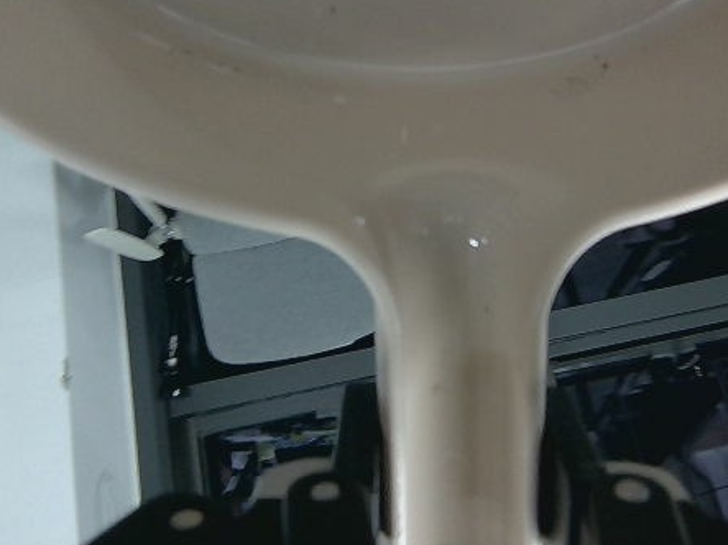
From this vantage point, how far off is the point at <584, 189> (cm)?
15.0 cm, roughly.
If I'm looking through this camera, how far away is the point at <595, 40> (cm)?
Close to 17.5 cm.
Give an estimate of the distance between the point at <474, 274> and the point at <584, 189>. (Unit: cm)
Somewhere around 2.9 cm.
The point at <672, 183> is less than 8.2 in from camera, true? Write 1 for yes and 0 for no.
1
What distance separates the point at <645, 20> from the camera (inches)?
Approximately 6.8 in.
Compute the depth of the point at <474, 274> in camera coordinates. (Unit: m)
About 0.147 m.
